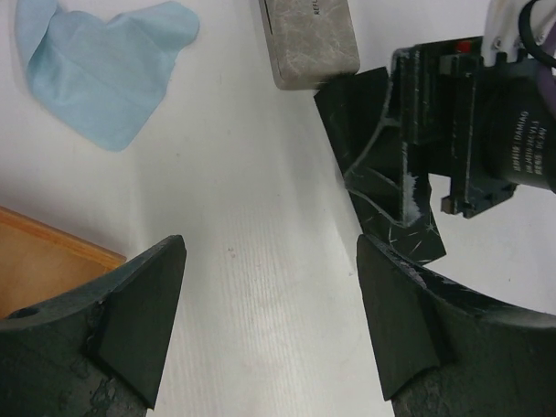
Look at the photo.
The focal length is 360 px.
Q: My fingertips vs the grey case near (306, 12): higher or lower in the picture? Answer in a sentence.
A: In the picture, the fingertips appear lower than the grey case near (306, 12).
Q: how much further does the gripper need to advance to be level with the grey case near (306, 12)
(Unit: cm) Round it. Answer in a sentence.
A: The forward offset of the grey case near (306, 12) from the gripper's fingertips along the approach axis is 21 centimeters.
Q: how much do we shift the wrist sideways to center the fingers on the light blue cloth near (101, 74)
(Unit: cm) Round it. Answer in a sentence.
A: The side offset from the fingertips to the light blue cloth near (101, 74) works out to 12 centimeters to the left.
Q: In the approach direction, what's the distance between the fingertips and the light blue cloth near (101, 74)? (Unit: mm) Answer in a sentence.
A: Moving straight along its axis, the tool tip reaches the level of the light blue cloth near (101, 74) after 144 millimeters.
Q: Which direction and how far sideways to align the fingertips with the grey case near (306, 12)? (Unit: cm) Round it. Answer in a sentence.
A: Measured sideways from the fingers, the position of the grey case near (306, 12) is 3 centimeters to the right.
